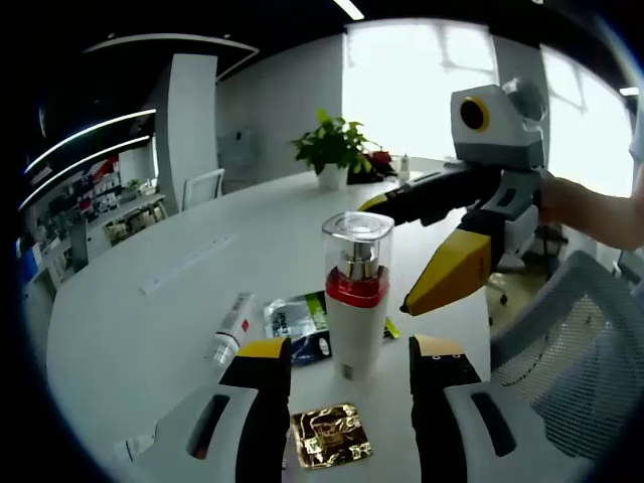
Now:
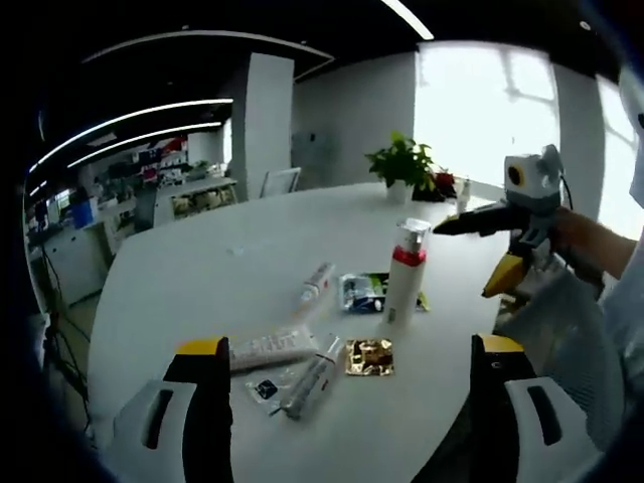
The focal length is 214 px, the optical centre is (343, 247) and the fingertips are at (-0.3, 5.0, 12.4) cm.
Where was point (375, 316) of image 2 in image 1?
[323, 366]
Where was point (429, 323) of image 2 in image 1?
[400, 356]
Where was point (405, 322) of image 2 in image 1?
[368, 369]
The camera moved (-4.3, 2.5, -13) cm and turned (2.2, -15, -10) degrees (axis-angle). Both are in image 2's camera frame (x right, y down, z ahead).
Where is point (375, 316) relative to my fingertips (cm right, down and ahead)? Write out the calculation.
Match in image 1: (323, 366)
Lens distortion: too large to triangulate
Depth by eye ≈ 33.6 cm
Right of the camera ≈ 5.3 cm
Down from the camera ≈ 11.3 cm
Offset = (right, down, depth) - fingertips = (5.3, 11.3, 33.6) - (-0.3, 5.0, 12.4) = (5.6, 6.3, 21.2) cm
Would the fingertips close on that exact spot? no
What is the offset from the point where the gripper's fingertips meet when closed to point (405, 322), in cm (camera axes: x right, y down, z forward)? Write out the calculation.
Match in image 1: (368, 369)
Lens distortion: too large to triangulate
Depth by eye ≈ 29.3 cm
Right of the camera ≈ 9.1 cm
Down from the camera ≈ 11.0 cm
Offset = (right, down, depth) - fingertips = (9.1, 11.0, 29.3) - (-0.3, 5.0, 12.4) = (9.4, 6.0, 16.9) cm
Would the fingertips close on that exact spot? no
